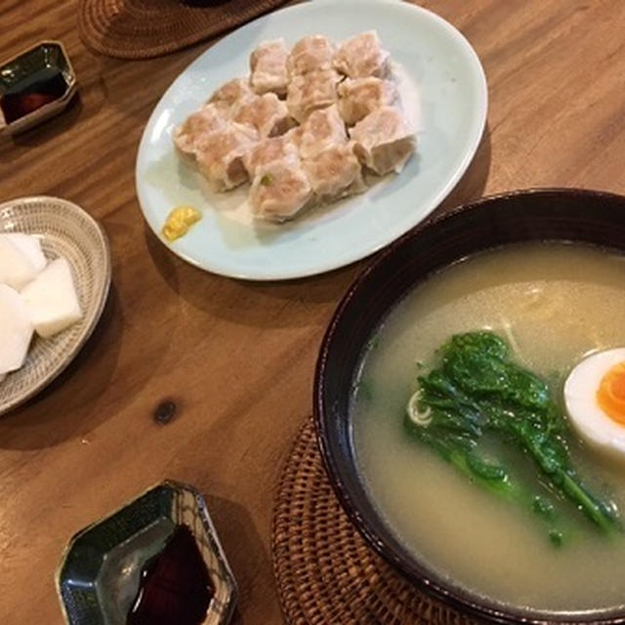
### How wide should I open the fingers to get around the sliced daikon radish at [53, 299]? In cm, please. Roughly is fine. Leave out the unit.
3

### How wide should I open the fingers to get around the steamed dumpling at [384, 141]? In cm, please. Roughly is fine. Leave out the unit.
4

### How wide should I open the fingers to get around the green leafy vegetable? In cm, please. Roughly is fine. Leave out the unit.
6

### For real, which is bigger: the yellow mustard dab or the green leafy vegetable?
green leafy vegetable

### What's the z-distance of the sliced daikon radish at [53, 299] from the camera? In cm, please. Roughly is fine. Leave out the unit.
82

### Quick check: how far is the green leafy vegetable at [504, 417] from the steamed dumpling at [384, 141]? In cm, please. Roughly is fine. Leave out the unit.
24

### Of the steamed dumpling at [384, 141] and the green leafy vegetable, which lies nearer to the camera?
green leafy vegetable

